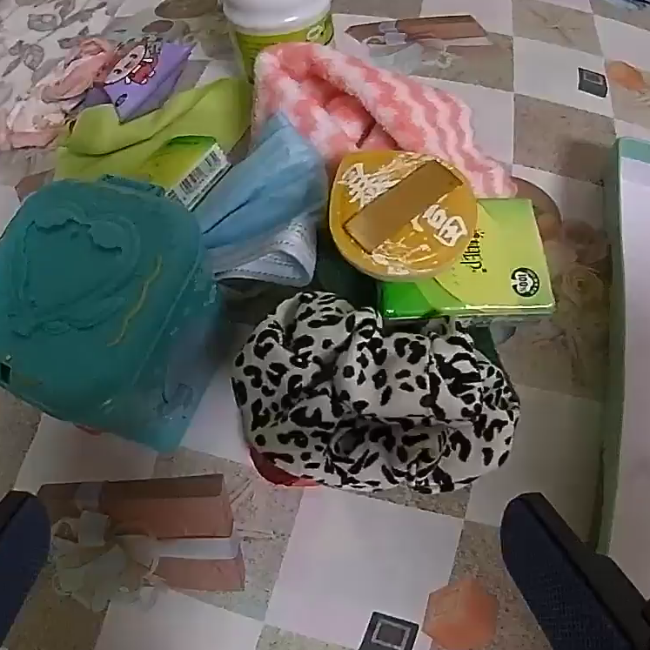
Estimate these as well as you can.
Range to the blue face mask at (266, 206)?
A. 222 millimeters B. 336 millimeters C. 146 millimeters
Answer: A
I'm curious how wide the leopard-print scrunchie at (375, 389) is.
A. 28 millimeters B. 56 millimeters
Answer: B
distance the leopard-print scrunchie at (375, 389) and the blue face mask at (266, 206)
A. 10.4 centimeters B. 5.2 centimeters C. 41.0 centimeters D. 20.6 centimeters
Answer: A
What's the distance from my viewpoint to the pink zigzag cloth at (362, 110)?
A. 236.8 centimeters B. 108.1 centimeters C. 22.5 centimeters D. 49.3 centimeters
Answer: C
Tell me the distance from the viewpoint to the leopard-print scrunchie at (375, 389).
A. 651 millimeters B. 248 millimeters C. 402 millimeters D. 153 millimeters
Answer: D
